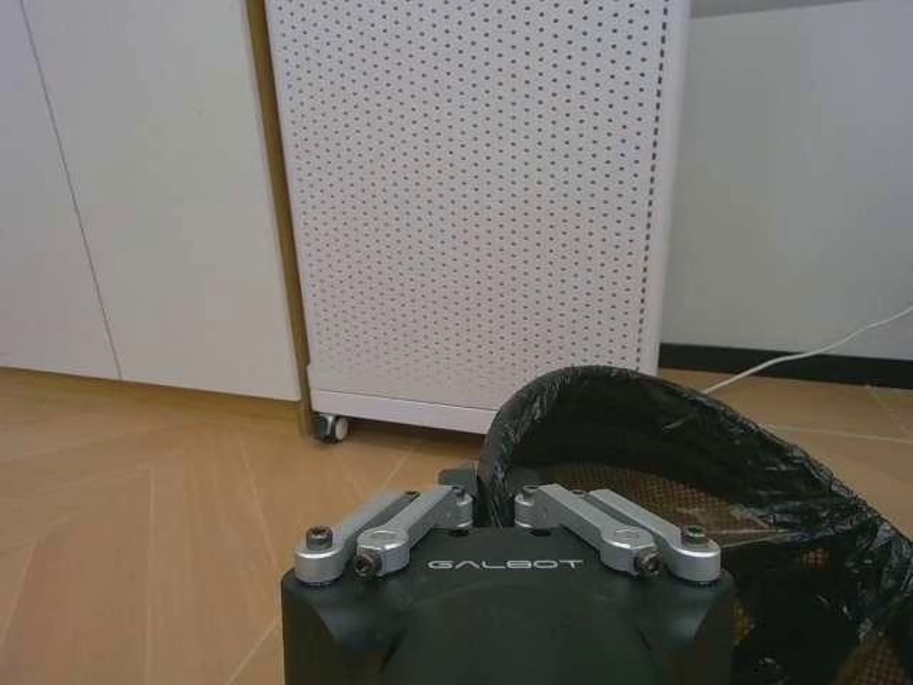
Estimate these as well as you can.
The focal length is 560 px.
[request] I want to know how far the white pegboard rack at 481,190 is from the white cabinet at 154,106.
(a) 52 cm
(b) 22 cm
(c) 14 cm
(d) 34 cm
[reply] a
